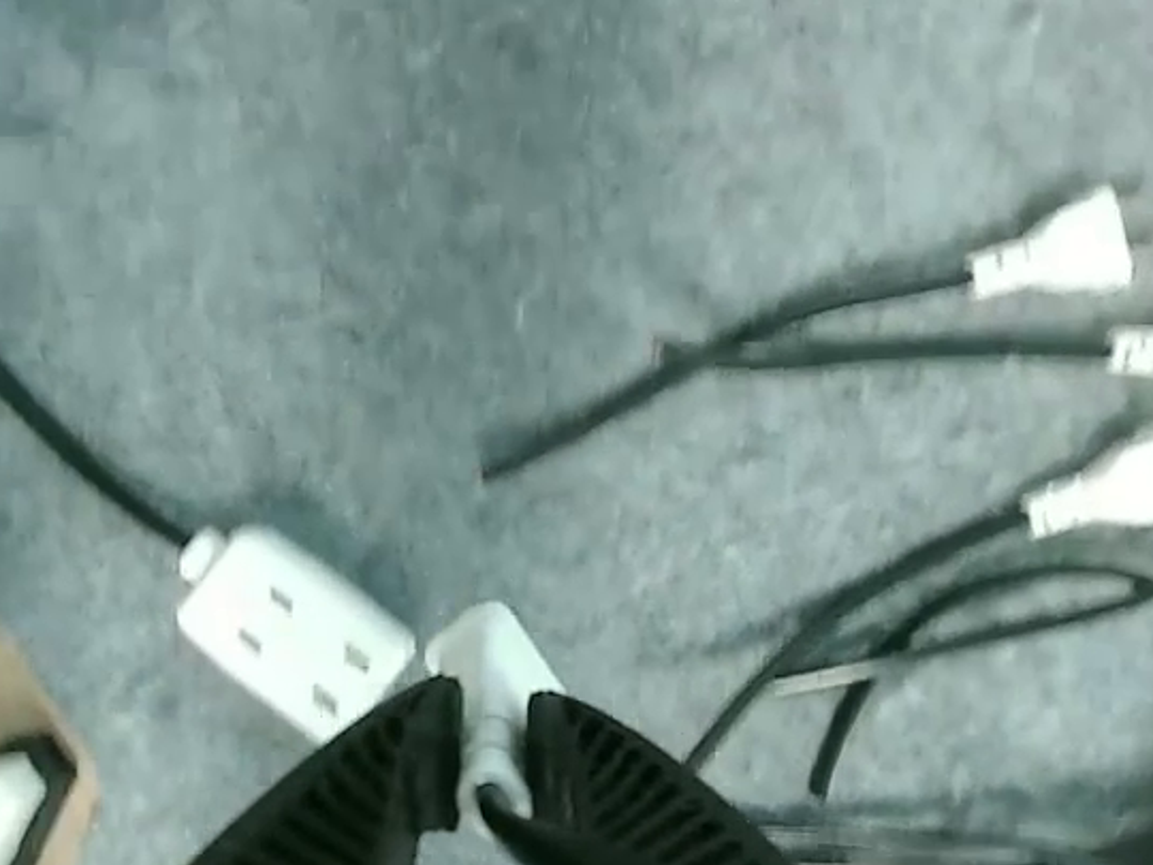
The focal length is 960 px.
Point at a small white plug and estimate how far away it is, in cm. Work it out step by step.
Pixel: (1079, 250)
Endpoints: (999, 244), (1127, 238)
Apparent size = √((1127 − 999)² + (244 − 238)²) = 128 px
Physical size ≈ 3.3 cm
Depth = focal length × physical size ÷ apparent size = 960 × 3.3 ÷ 128 = 24.8 cm
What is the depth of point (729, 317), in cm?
24.0
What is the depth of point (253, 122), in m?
0.23
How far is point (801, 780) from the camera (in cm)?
24.9
